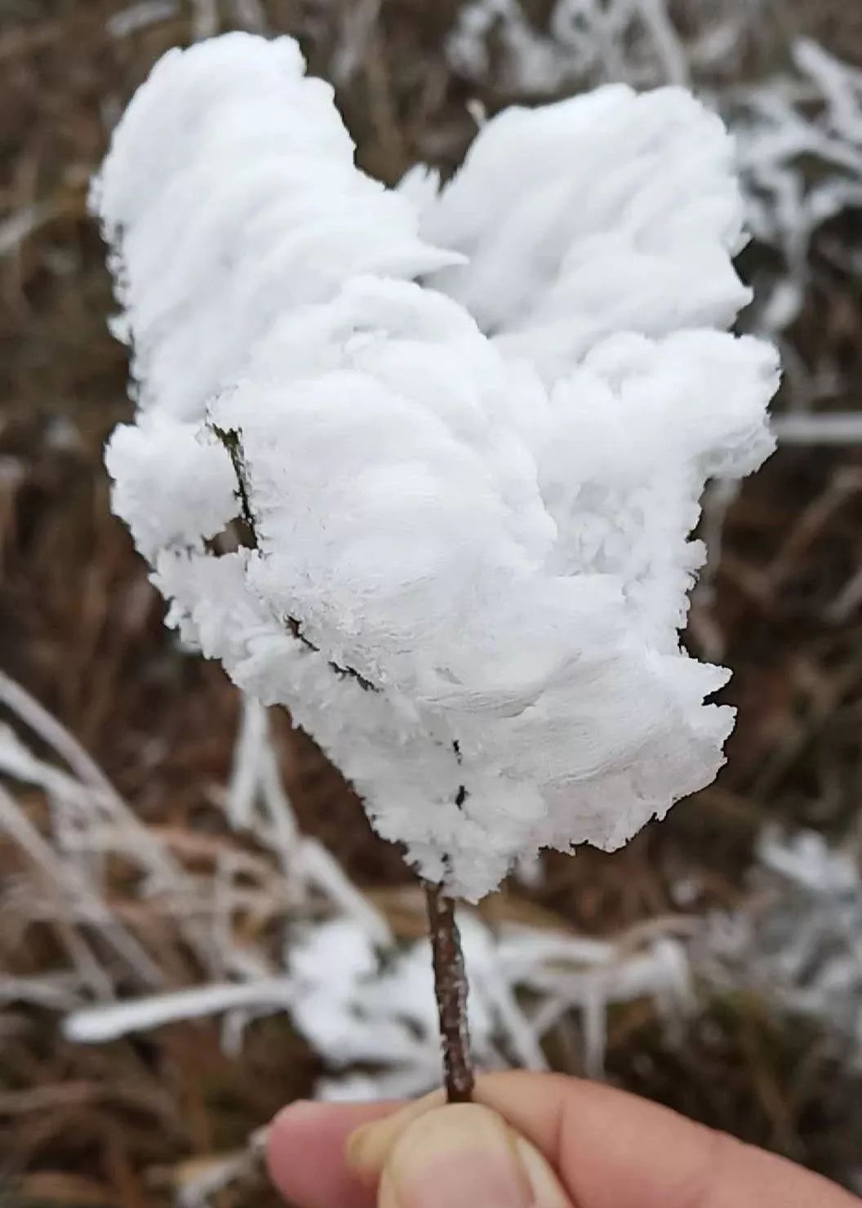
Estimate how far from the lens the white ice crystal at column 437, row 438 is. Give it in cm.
Roughly 17.8 cm
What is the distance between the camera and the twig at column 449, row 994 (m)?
Roughly 0.226 m
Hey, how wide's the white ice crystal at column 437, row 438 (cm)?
Roughly 7.0 cm
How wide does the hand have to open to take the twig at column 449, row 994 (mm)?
Roughly 4 mm
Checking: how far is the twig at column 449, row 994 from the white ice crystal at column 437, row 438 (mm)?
Roughly 81 mm
